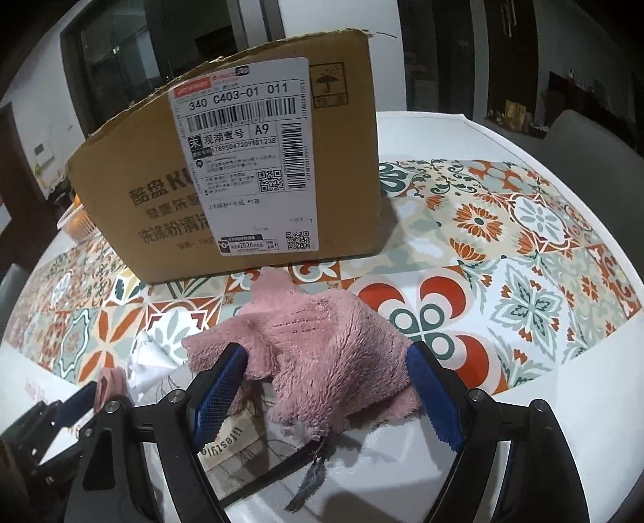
the pouch at [238, 438] range from camera - 96mm
depth to the fluffy pink cloth at [322, 342] - 109mm
lens-to-surface at [329, 208] distance - 147mm
Euclidean the pouch at [238, 438]–the fluffy pink cloth at [322, 342] - 65mm
measured depth of the surface at [334, 353] - 97mm
the surface at [231, 100]–the surface at [376, 451] distance - 186mm
additional distance the surface at [493, 125] beyond the surface at [287, 149] - 1368mm
the surface at [231, 100] depth from viewpoint - 91mm
